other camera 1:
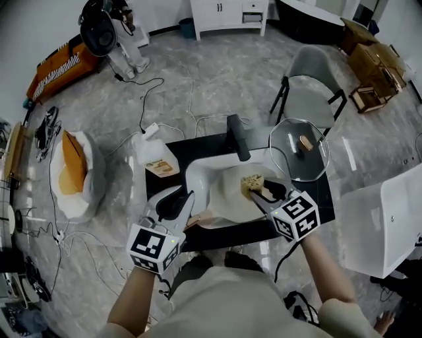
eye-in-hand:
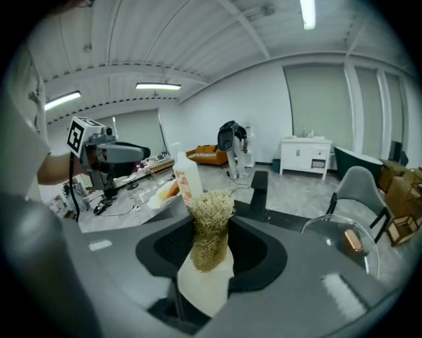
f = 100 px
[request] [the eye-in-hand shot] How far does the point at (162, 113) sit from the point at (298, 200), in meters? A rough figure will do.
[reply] ~4.9 meters
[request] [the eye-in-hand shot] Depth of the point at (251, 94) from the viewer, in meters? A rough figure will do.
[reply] ~2.1 meters
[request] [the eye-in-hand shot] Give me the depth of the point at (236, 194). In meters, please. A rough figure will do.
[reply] ~1.7 meters
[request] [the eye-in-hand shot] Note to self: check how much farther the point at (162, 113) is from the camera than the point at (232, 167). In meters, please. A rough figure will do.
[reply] ~1.4 meters
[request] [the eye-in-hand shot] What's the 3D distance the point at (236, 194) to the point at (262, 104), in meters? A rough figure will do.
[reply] ~2.2 meters
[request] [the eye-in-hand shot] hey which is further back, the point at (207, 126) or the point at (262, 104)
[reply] the point at (207, 126)
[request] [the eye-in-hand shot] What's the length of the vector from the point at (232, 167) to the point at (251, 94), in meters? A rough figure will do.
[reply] ~2.0 meters
